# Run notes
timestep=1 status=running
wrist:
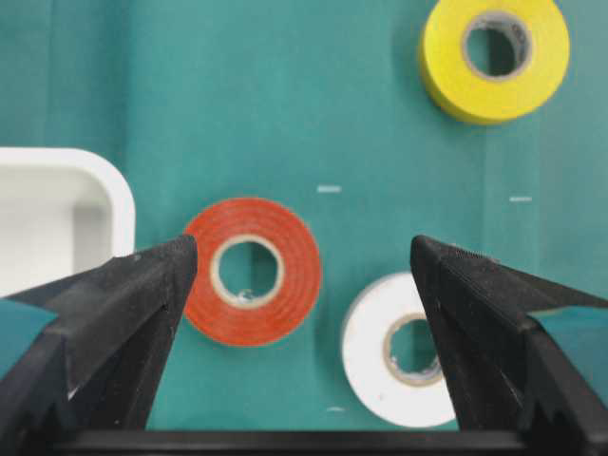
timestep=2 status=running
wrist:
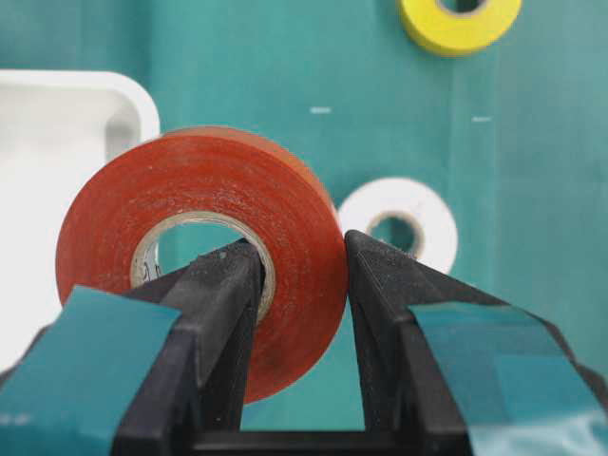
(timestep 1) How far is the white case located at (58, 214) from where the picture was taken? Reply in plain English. Seen from the camera, the white case located at (58, 214) lies at a depth of 32.7 centimeters.
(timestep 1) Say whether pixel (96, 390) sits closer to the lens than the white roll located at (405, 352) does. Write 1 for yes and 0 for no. 1
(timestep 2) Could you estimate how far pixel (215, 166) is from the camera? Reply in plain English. Relative to the camera, pixel (215, 166) sits at a depth of 13.9 centimeters.
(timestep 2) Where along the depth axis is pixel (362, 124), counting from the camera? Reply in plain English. The z-distance from the camera to pixel (362, 124) is 38.8 centimeters.
